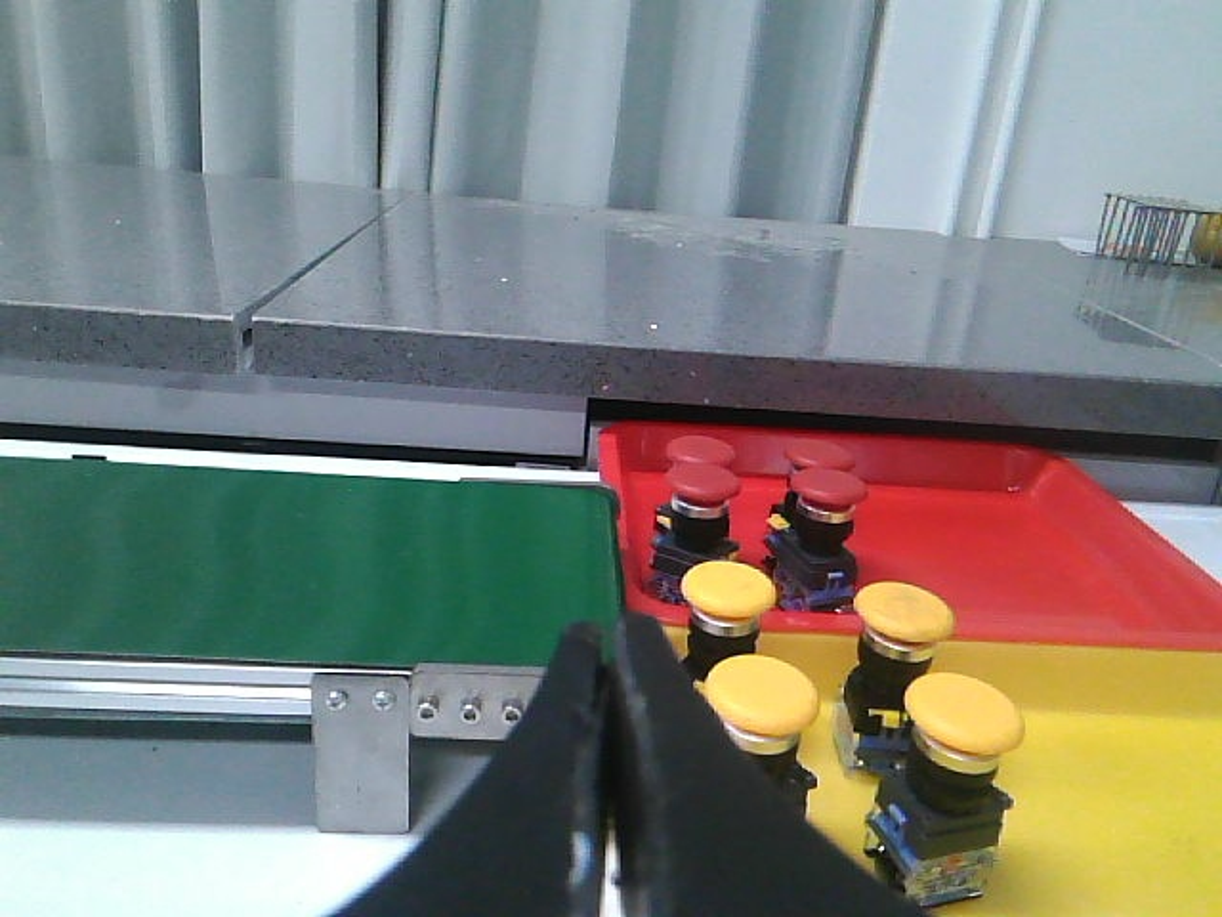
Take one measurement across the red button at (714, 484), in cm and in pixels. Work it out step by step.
True span ≈ 3.4 cm
Endpoints: (671, 484), (739, 484)
Apparent span = 739 - 671 = 68 px
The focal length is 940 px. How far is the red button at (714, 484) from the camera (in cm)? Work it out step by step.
Distance = focal length × true span / apparent span = 940 × 3.4 / 68 = 47.0 cm
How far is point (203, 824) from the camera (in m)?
0.34
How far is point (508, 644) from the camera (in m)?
0.34
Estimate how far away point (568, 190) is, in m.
1.22
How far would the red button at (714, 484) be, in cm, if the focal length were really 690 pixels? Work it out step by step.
Distance = focal length × true span / apparent span = 690 × 3.4 / 68 = 34.5 cm
